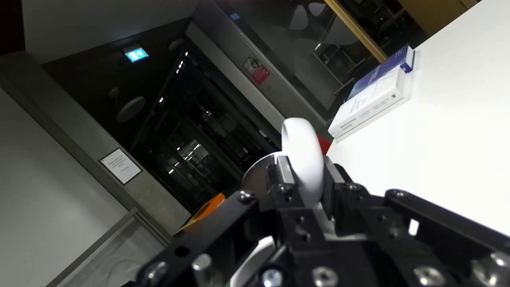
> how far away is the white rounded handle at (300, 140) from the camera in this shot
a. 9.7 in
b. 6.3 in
b. 6.3 in
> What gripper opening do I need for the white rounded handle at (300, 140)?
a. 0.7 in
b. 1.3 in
a. 0.7 in
